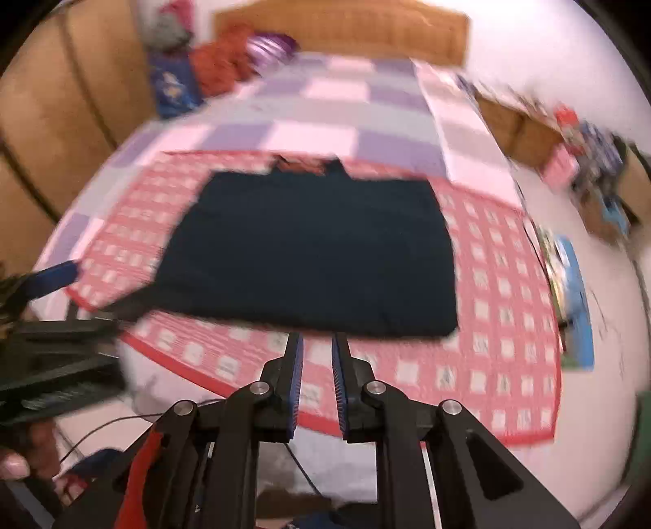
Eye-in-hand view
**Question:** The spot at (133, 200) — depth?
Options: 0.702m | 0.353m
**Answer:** 0.702m

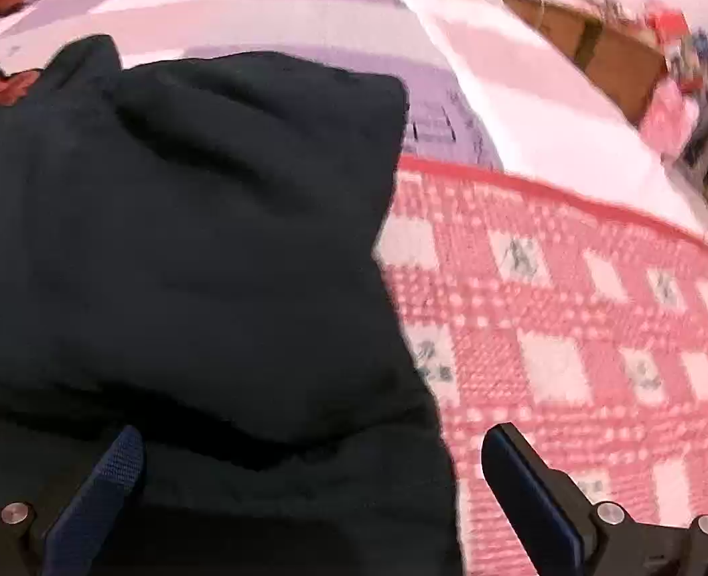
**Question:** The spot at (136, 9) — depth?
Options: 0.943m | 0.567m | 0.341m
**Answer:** 0.567m

